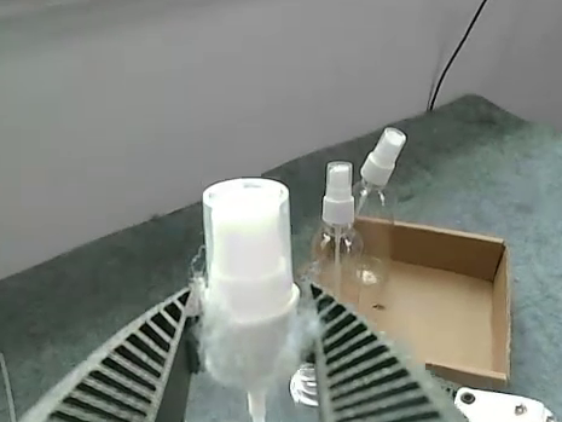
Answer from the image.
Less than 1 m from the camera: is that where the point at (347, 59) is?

Yes

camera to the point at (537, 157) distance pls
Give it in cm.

66.6

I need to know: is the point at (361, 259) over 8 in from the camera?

Yes

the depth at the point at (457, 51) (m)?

0.747

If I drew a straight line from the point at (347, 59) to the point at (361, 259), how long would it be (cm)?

26.0

